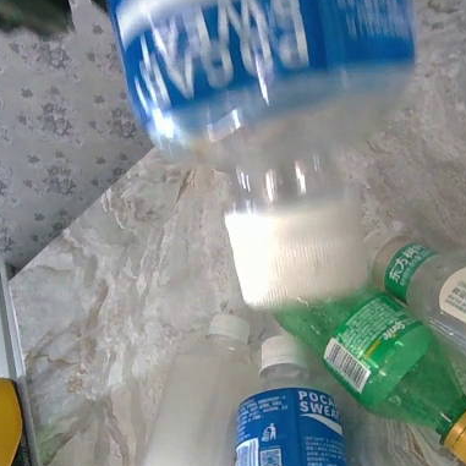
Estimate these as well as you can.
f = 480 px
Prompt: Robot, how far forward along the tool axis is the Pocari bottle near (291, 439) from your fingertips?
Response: About 0.112 meters

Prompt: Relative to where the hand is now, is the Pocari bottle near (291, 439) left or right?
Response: Right

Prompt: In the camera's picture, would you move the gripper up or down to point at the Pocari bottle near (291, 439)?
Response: Down

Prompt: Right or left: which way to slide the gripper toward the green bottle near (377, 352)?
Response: Right

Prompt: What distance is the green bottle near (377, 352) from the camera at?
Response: About 0.265 meters

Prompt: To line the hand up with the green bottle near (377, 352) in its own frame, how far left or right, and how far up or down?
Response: Right 0.070 meters; down 0.109 meters

